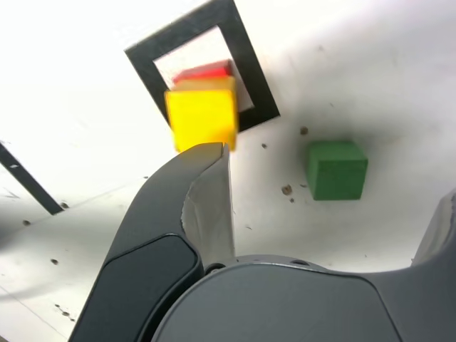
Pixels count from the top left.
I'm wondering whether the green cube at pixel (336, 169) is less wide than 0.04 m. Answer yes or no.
No

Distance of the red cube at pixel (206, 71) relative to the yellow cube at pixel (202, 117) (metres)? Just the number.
0.050

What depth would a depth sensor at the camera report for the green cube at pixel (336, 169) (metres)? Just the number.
0.226

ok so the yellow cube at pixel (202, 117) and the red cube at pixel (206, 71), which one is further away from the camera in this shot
red cube

